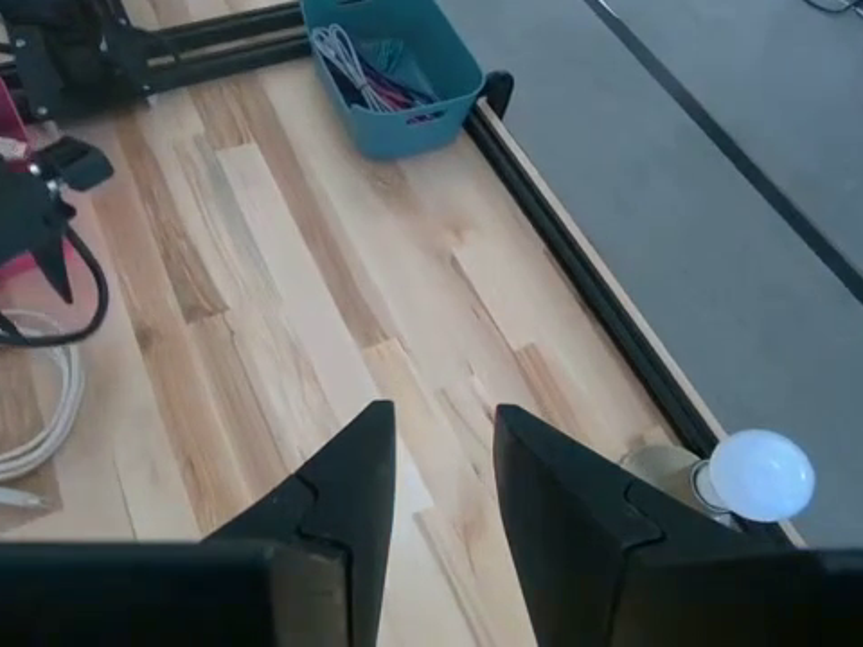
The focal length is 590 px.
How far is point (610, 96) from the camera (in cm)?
207.0
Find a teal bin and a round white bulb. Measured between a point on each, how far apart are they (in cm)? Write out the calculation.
Teal bin: pixel (392, 135), depth ≈ 60.8 cm
Round white bulb: pixel (759, 469), depth ≈ 37.1 cm
Offset in the image plane ≈ 37.0 cm
Depth offset = 60.8 - 37.1 = 23.7 cm
Straight-line distance = √(offset in the image plane² + depth offset²) = √(37.0² + 23.7²) = 43.9 cm
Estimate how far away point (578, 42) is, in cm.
219.7
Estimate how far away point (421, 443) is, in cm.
50.0
